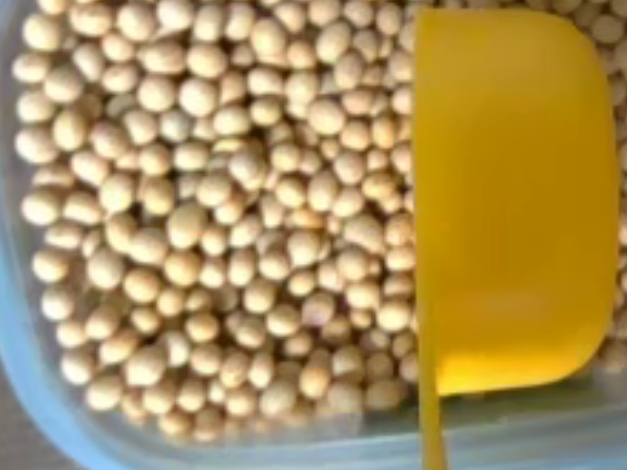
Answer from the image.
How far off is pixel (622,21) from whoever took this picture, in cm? 18.5cm.
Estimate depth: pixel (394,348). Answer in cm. 18.3cm.
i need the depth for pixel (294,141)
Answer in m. 0.185m.
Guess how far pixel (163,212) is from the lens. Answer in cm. 18.1cm.
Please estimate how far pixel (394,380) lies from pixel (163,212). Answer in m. 0.055m.
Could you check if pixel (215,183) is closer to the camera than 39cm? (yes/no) Yes.
